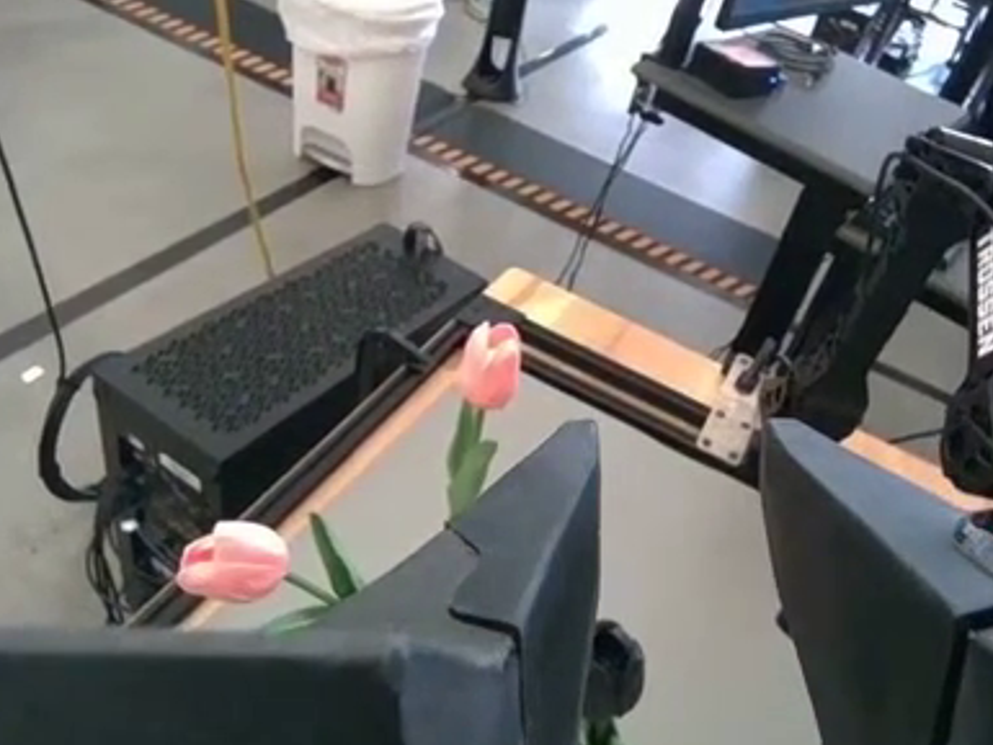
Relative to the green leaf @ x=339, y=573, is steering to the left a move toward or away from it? Toward
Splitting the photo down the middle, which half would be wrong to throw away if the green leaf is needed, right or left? Left
